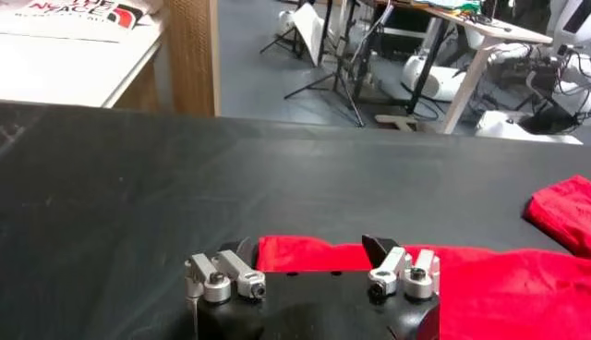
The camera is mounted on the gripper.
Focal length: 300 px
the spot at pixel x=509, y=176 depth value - 40.2 centimeters
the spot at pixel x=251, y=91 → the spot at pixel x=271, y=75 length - 38.7 centimeters
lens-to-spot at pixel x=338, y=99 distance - 241.9 centimeters
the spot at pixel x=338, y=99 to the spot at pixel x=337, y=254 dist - 228.3 centimeters
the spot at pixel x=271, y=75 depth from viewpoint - 264.9 centimeters
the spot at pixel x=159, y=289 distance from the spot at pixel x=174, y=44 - 86.3 centimeters
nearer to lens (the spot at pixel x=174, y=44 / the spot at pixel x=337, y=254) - the spot at pixel x=337, y=254
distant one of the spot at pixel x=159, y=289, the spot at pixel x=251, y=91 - the spot at pixel x=251, y=91
